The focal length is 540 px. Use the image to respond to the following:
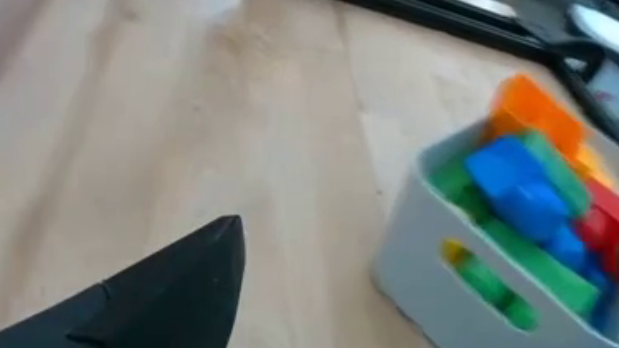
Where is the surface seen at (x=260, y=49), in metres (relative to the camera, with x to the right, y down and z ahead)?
(-0.039, -0.103, 0.449)

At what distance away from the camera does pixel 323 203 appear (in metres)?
0.339

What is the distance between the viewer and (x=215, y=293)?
9.3 centimetres

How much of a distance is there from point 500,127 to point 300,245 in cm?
13.7

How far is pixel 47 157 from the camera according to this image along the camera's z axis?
0.983 feet

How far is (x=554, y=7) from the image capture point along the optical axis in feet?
13.344

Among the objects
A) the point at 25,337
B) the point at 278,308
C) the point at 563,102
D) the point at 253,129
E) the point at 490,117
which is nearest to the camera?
the point at 25,337

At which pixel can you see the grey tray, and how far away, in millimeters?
(518,312), 246 millimeters

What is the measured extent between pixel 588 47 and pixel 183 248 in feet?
2.277

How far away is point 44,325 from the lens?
0.069 m

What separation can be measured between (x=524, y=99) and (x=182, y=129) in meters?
0.213

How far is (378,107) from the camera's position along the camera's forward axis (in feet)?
1.454

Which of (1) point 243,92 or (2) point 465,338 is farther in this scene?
(1) point 243,92

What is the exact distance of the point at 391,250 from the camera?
28.6cm

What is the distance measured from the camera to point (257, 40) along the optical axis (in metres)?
0.455

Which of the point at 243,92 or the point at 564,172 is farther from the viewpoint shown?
the point at 243,92

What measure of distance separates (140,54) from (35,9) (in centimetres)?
7.4

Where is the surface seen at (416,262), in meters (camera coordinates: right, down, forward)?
(0.056, 0.045, 0.274)
